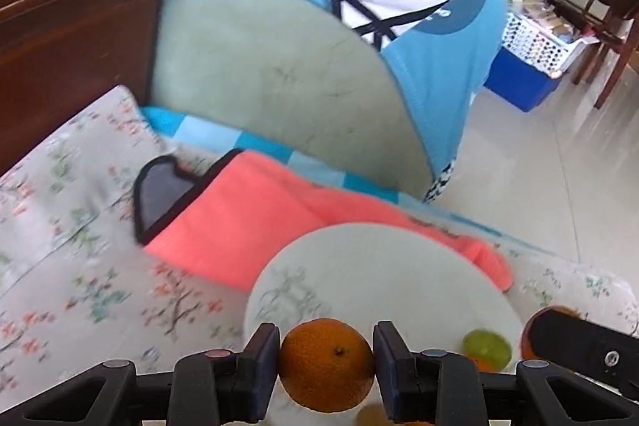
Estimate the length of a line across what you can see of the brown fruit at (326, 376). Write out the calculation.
Real span ~ 2.9 cm
Opposite edges: (326, 318), (326, 412)
Apparent span = 412 - 318 = 94 px
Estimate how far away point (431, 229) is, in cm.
39.3
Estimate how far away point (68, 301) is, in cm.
25.5
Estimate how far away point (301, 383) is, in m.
0.132
